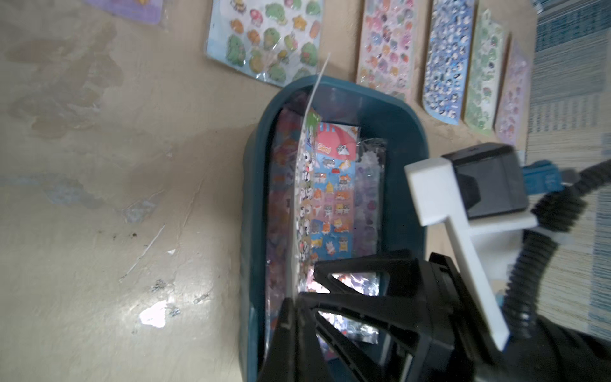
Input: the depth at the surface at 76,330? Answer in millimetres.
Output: 131
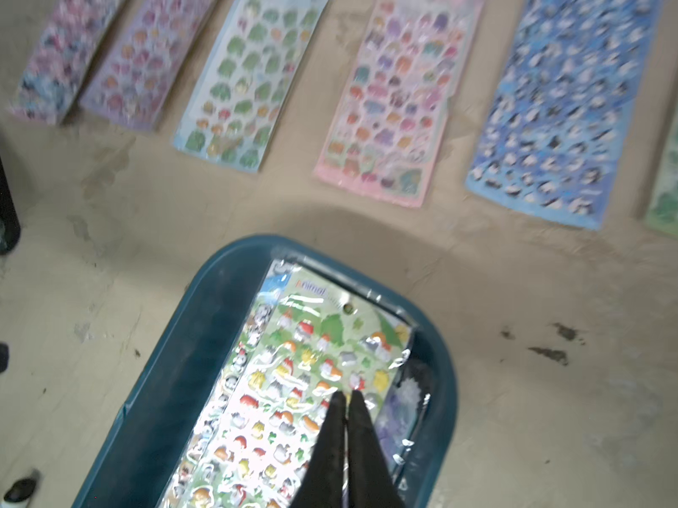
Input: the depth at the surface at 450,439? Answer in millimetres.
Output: 149
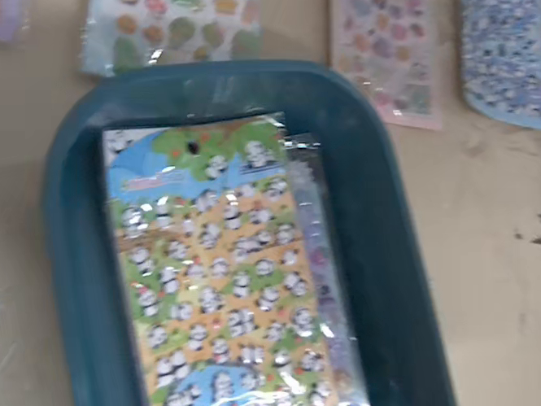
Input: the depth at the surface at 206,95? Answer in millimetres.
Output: 255
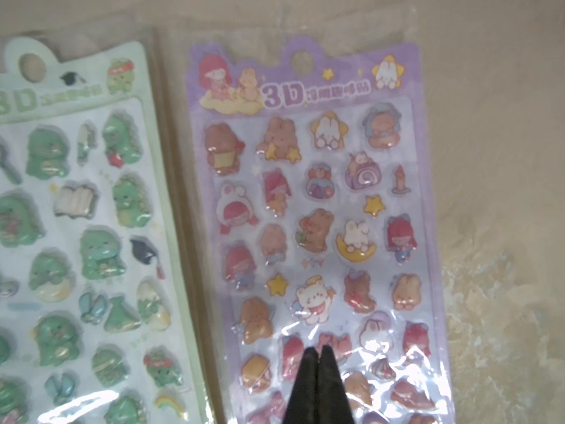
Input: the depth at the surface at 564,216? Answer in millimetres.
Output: 118
